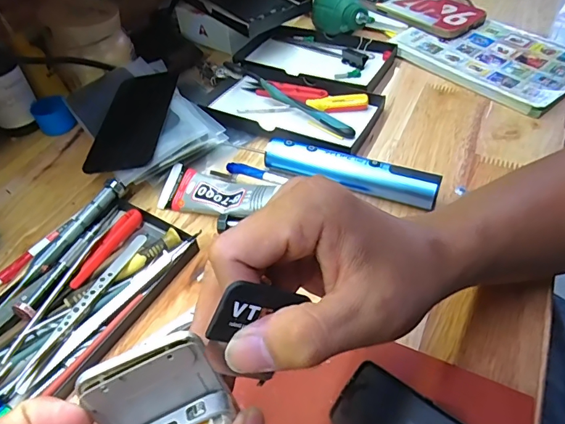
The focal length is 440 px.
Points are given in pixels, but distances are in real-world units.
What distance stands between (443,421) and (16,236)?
0.364 meters

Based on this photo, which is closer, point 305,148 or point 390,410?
point 390,410

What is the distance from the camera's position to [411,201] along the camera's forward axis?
374 millimetres

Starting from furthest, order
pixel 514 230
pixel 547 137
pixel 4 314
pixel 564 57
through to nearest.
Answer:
pixel 564 57, pixel 547 137, pixel 4 314, pixel 514 230

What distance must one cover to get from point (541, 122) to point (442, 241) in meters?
0.313

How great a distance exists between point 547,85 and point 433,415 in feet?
1.273

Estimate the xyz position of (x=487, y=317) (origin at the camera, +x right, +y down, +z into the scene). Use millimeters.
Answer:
(140, 72, 312)

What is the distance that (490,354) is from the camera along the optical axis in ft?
0.967

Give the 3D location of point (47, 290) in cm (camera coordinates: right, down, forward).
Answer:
(-17.6, 5.9, 32.4)

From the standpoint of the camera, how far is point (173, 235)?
1.156 ft

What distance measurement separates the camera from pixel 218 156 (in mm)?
435

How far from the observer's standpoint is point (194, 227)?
0.383 m

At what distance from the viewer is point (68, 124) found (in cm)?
47.9

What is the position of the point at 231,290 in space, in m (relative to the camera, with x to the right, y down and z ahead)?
(-0.019, 0.029, 0.164)

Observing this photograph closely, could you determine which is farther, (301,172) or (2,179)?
(2,179)

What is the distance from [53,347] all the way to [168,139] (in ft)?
0.637

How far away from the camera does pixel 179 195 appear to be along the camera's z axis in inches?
15.42

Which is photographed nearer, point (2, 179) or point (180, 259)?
point (180, 259)

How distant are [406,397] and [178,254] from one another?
188 mm

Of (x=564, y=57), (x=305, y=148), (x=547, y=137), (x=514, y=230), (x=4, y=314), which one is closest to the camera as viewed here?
(x=514, y=230)

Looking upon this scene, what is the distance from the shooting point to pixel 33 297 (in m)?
0.321

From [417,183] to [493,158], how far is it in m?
0.106

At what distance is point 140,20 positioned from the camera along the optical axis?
0.661m
